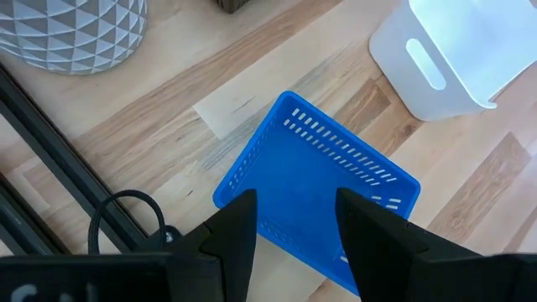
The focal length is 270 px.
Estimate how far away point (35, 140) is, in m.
0.22
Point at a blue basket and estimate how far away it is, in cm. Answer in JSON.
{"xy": [304, 158], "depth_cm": 28.4}
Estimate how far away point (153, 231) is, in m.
0.24
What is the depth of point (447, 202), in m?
0.32
